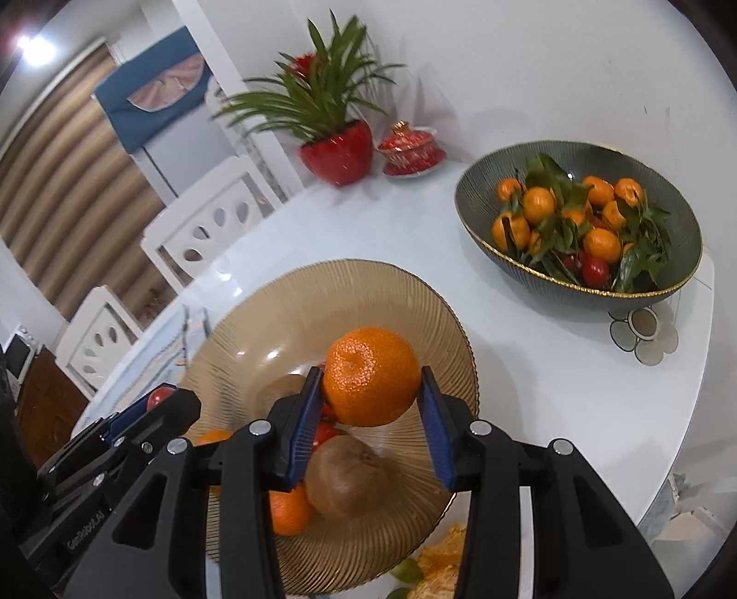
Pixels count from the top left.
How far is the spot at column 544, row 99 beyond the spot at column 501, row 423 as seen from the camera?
My estimate is 65 mm.

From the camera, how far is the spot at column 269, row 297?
The spot at column 269, row 297 sits about 280 mm away.

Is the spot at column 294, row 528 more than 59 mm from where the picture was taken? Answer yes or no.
yes

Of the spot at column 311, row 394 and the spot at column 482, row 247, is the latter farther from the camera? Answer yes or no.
yes

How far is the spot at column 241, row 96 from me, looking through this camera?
The depth is 371 mm.

